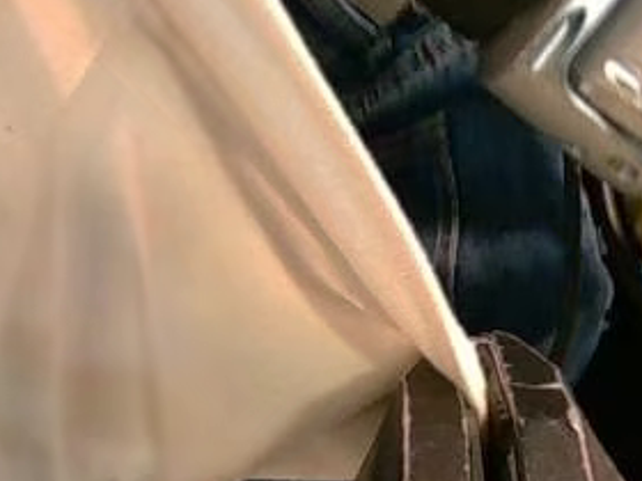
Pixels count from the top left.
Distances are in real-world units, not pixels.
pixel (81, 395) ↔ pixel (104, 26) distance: 1.8 inches.
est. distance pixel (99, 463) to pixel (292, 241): 1.7 inches.
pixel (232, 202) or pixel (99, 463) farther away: Pixel (99, 463).
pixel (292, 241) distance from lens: 3.8 inches.
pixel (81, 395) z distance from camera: 4.6 inches.
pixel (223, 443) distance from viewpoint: 4.3 inches.
